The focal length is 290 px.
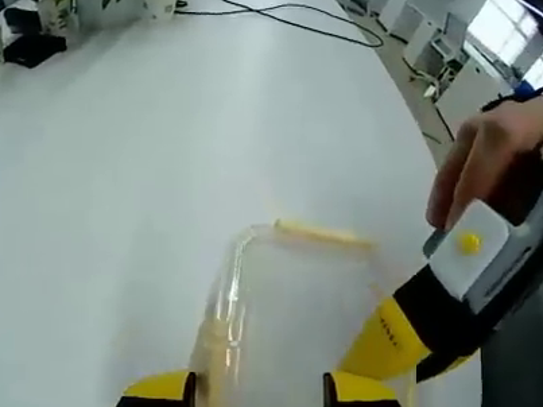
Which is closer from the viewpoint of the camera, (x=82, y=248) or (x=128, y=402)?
(x=128, y=402)

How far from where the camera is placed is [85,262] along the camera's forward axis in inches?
7.02

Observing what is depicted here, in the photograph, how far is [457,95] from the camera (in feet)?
6.98

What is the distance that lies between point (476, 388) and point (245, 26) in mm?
666

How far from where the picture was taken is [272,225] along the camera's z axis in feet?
0.79

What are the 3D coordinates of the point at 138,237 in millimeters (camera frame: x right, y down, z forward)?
(-103, 24, 202)

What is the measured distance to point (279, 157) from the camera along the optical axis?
0.29 meters

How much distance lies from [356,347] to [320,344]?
0.10 m

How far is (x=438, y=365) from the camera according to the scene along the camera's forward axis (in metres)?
0.12

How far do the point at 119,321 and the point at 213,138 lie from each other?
0.19 metres

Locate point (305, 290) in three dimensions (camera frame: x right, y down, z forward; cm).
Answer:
(2.7, 6.8, 21.7)

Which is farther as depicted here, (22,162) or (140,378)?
(22,162)

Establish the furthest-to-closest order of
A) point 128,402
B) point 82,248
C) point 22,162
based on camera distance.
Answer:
1. point 22,162
2. point 82,248
3. point 128,402

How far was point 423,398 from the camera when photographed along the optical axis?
18.7 cm

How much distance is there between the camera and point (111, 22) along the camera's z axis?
37.3 cm

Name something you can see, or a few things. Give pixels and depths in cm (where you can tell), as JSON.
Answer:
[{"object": "clear plastic food container", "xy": [286, 373]}, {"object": "yellow latch", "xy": [322, 233], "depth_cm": 25.2}, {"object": "white bench", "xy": [105, 178], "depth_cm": 22.2}, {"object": "black cable", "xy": [279, 18]}]

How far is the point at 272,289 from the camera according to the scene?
21.0 centimetres

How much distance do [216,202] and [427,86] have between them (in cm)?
335.8
